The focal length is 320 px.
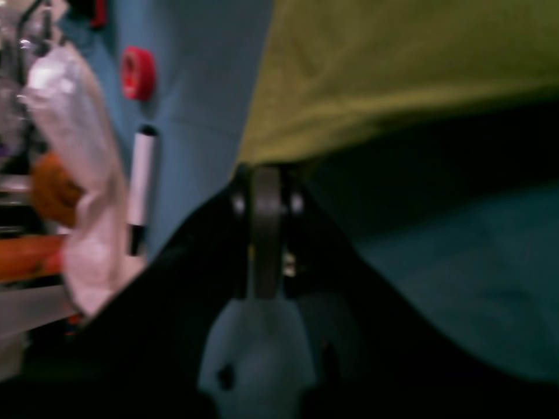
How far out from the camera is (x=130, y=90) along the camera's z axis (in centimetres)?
29.3

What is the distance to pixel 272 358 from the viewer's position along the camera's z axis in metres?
0.19

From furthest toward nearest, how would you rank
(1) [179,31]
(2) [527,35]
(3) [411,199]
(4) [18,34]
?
(4) [18,34], (1) [179,31], (3) [411,199], (2) [527,35]

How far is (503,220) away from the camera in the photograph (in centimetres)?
10.0

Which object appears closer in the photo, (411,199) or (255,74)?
(411,199)

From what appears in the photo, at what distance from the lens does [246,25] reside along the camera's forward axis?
18.4cm

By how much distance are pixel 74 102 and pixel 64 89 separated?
1.4cm

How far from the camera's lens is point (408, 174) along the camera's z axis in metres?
0.12

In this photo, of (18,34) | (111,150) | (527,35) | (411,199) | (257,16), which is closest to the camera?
(527,35)

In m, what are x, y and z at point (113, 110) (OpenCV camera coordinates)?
(-0.200, -0.118, 0.371)

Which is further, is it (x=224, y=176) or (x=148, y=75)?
(x=148, y=75)

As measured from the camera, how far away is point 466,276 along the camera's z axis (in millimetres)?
109

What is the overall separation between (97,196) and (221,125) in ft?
0.85

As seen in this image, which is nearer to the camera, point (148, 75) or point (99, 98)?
point (148, 75)

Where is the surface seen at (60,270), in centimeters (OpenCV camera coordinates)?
(-32.4, 9.0, 45.0)

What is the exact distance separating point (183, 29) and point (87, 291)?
35.5 centimetres

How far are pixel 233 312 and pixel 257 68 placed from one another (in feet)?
0.51

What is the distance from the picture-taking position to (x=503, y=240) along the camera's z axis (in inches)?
3.96

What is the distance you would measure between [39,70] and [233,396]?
1.276ft

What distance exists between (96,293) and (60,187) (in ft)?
0.49

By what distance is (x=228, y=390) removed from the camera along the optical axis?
0.744 feet

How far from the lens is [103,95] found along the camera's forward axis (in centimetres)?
38.9

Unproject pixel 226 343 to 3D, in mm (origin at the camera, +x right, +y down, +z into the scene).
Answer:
(-39, 96, 225)
